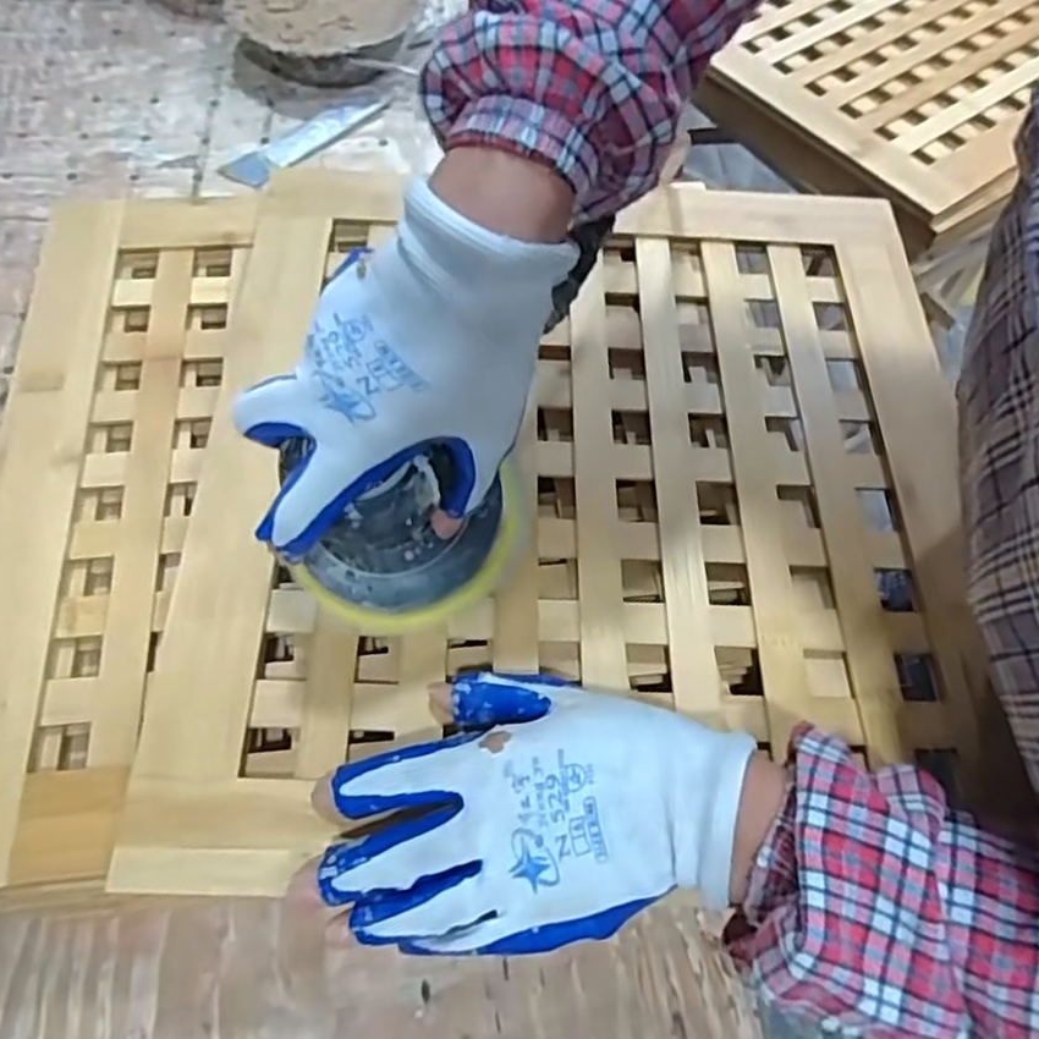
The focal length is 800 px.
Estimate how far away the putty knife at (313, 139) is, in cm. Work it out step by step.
Edge pixels: (233, 182), (380, 100)
Physical size across the line of sight ≈ 14.4 cm
Size in pixels = √((380 − 233)² + (182 − 100)²) = 168 px
Depth = focal length × physical size / size in pixels = 800 × 14.4 / 168 = 68.6 cm
